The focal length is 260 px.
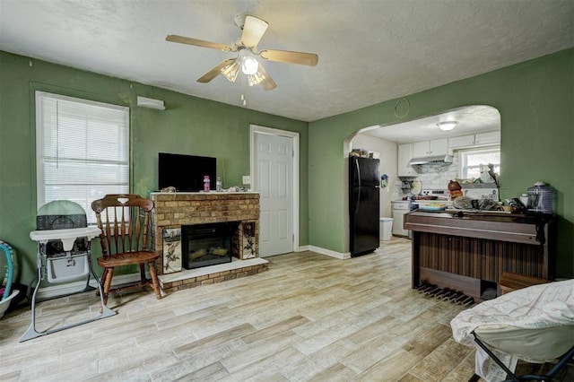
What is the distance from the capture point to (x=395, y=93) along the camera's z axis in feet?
12.0

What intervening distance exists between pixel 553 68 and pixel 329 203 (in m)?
3.25

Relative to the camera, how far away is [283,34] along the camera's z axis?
2.26 metres

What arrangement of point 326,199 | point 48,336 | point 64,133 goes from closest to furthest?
1. point 48,336
2. point 64,133
3. point 326,199

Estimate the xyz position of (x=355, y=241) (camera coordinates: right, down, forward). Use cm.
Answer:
(121, 90, 467)

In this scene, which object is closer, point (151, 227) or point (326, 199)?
point (151, 227)

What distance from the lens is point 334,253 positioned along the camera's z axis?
15.6 feet

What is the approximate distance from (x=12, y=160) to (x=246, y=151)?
8.97 ft

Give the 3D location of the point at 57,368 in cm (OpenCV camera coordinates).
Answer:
(-154, 119, 177)

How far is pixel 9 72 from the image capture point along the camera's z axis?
266cm

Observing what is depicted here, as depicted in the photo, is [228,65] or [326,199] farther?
[326,199]

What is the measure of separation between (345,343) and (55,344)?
2.24 m

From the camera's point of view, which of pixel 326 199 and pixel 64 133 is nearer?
pixel 64 133

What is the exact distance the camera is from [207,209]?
3557 mm

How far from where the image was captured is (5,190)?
2.66 meters

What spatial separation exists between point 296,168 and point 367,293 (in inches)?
107

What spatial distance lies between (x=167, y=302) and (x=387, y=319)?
2.22 metres

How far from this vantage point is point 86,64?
287 cm

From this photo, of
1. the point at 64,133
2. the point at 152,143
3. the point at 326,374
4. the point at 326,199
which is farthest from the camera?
the point at 326,199

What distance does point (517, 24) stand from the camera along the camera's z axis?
6.94 ft

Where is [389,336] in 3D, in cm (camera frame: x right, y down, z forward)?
(84, 119, 216)

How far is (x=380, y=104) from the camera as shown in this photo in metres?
4.04

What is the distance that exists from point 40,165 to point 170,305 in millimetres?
2034
